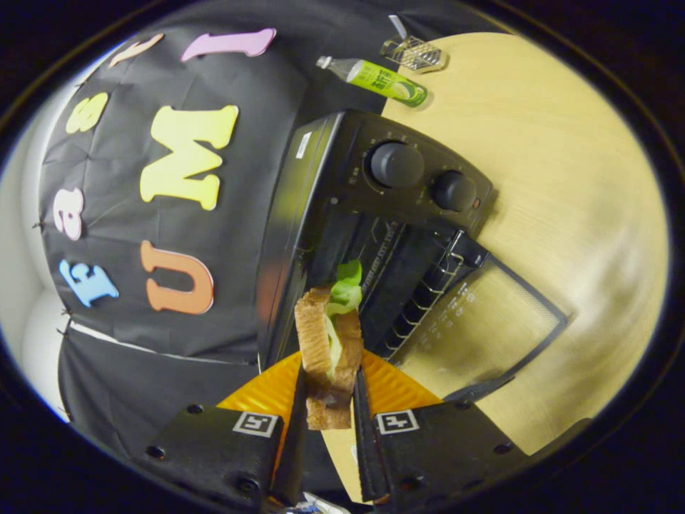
### depth of the spot at pixel (429, 397)
Answer in millimeters.
About 78 mm.

### depth of the spot at pixel (501, 134)
Answer in millimeters.
About 181 mm.

### depth of the spot at pixel (511, 194)
Answer in millimeters.
About 183 mm.

